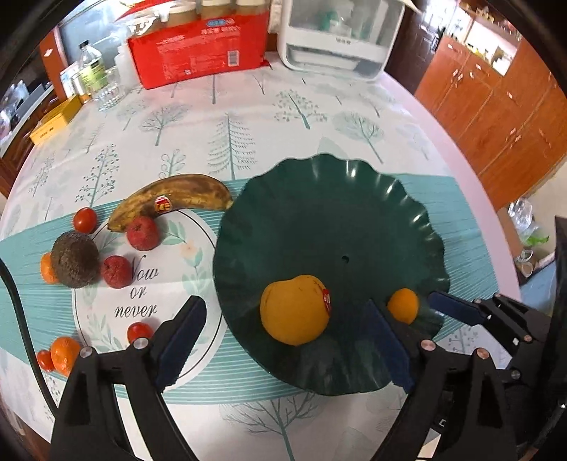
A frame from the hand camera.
Judging by eye, the point at (379, 306) is 99 millimeters from the camera.
The depth of the small orange at (403, 304) is 169 millimeters.
The camera sees the point at (267, 88) at a depth of 339 millimeters.
Of the brown banana at (174, 200) and the point at (469, 264), the one in front from the camera's view is the brown banana at (174, 200).
Along the camera's viewing axis, the dark green scalloped plate at (319, 213) is 222 millimeters out.
How much farther the point at (416, 279) is than the point at (370, 322) from the camera: 98 millimeters.
The camera depth at the point at (368, 270) is 203 millimeters.
The distance from the camera to the point at (390, 267) comes out to 205 millimeters.
